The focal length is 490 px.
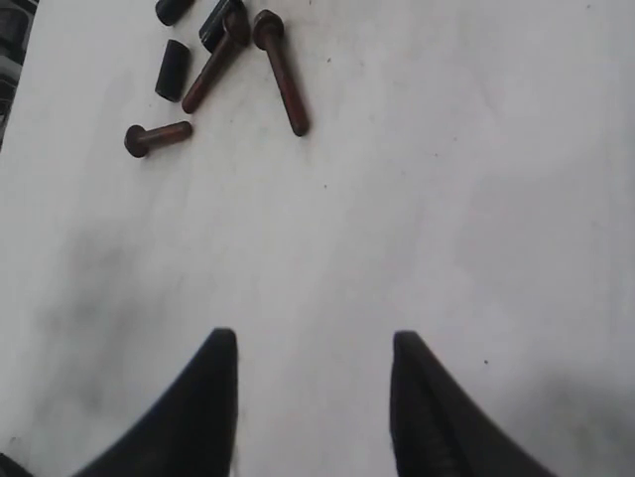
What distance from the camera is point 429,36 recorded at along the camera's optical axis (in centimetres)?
17.8

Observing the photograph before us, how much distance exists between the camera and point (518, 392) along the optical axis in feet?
0.46

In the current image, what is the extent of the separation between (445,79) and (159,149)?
179 millimetres

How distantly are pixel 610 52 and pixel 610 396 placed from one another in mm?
94

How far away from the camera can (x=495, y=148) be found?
0.513 feet

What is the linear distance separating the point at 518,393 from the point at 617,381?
0.03 meters

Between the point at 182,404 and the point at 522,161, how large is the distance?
0.12 m

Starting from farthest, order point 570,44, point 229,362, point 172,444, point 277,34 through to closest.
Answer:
point 277,34
point 570,44
point 229,362
point 172,444

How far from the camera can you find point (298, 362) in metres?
0.19

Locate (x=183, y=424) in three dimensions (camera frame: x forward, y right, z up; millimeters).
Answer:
(77, -22, -32)

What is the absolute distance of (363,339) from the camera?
17.2 centimetres

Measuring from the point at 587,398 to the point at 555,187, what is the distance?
0.06m

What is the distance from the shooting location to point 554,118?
14.8 cm

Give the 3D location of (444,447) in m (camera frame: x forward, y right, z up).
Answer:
(0.079, 0.020, -0.037)

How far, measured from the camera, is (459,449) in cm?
7.4

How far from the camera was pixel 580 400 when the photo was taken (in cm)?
13.0

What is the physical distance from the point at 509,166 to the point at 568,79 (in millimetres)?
30

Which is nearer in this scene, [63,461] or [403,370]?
[403,370]

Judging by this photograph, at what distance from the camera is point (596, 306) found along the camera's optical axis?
13.2cm

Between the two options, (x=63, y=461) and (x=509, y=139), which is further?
(x=63, y=461)

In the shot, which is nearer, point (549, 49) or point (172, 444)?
point (172, 444)

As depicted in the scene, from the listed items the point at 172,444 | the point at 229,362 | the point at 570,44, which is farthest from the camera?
the point at 570,44

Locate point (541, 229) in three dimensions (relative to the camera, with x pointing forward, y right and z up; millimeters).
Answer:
(143, 64, -3)
